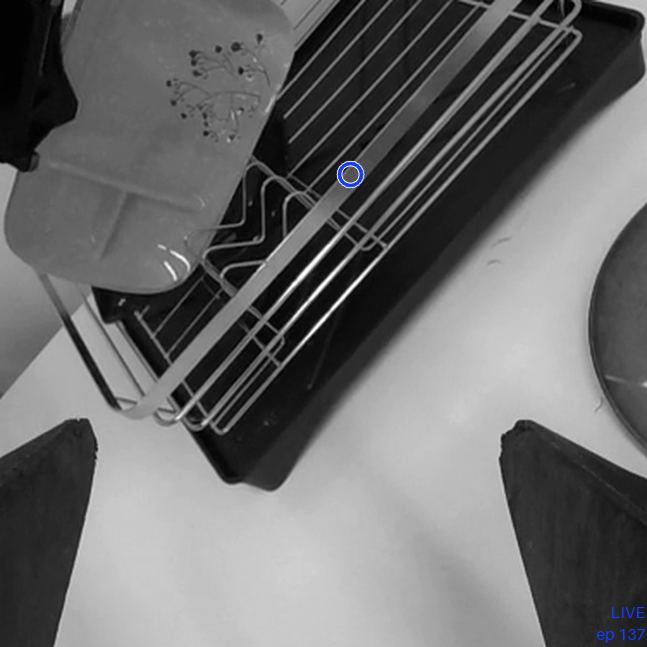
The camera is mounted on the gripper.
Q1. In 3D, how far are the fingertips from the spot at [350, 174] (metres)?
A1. 0.259

